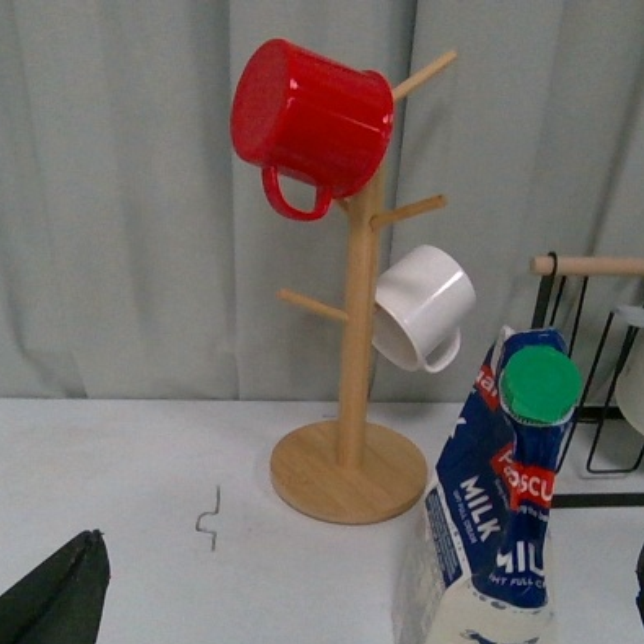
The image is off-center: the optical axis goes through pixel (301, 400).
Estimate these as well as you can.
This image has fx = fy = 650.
Question: In cm, what are the coordinates of the white cup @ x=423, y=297 in a camera-aligned frame (x right, y down, z forward) whose origin is the gripper's fingertip point?
Answer: (7.6, -9.4, 35.4)

Question: Please determine the vector pointing from the gripper's fingertips to the wooden mug tree, with components in cm along the camera axes (x right, y down, z forward).
Answer: (2.6, 3.4, 41.2)

